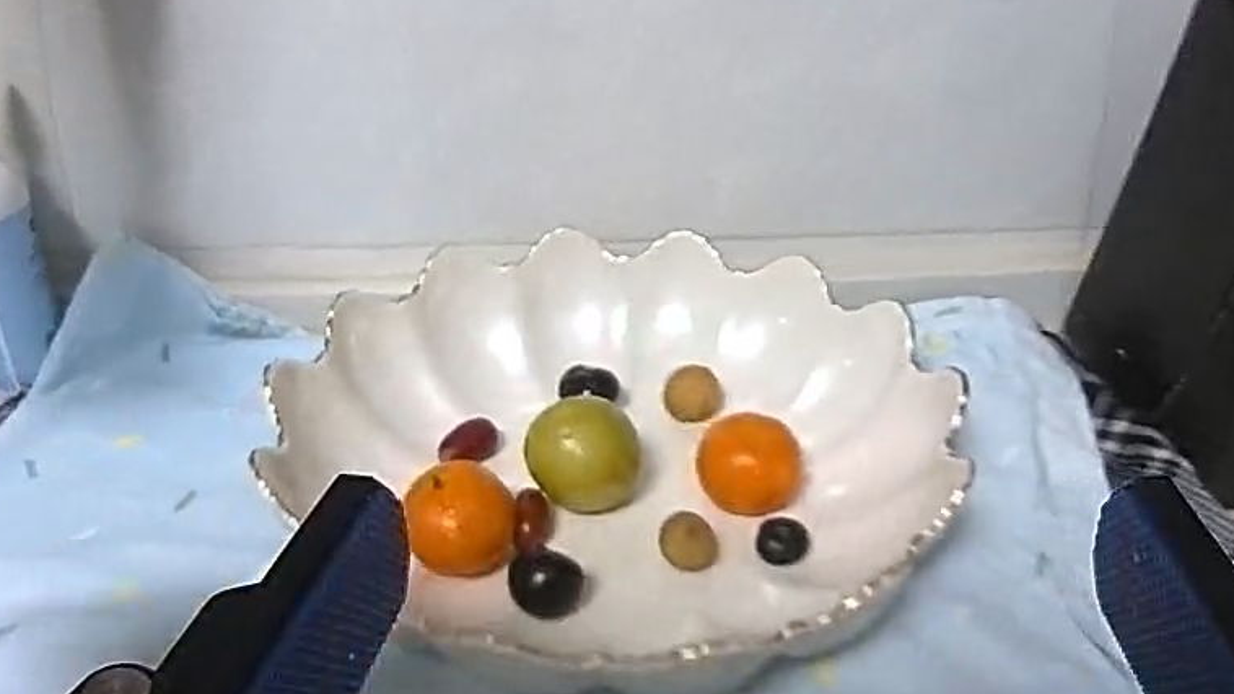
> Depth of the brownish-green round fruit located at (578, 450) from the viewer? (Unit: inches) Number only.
15.1
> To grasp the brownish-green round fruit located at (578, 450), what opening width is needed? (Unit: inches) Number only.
1.8
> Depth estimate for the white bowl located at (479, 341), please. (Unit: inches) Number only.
18.5
